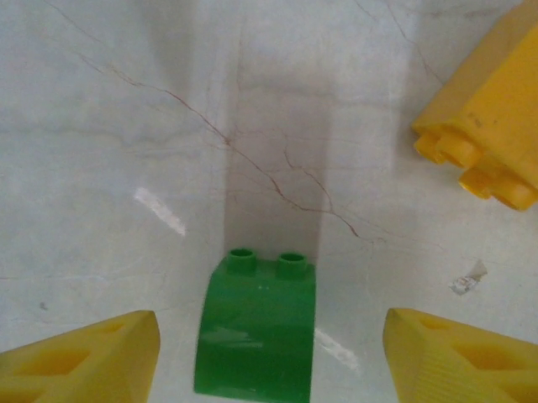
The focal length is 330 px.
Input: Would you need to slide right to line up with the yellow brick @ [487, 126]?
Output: Yes
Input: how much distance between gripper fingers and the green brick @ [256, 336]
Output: It's 0.006 meters.
